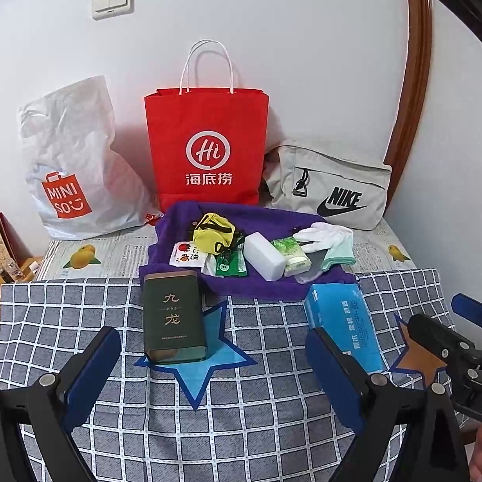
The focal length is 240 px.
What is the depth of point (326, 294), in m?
0.335
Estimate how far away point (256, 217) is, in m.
0.517
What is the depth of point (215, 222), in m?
0.484
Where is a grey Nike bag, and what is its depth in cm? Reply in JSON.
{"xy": [337, 182], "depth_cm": 47.1}
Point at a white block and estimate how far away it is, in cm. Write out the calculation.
Location: (261, 254)
Edge pixels: (245, 239), (282, 275)
Span in the image = sqrt((282 - 245)**2 + (275 - 239)**2) = 52 px
True span ~ 9.0 cm
Depth = focal length * true span / span in the image = 240 * 9.0 / 52 = 41.5 cm
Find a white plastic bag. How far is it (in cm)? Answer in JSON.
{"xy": [87, 192], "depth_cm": 37.4}
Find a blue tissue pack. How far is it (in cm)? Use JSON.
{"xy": [337, 307], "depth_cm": 31.6}
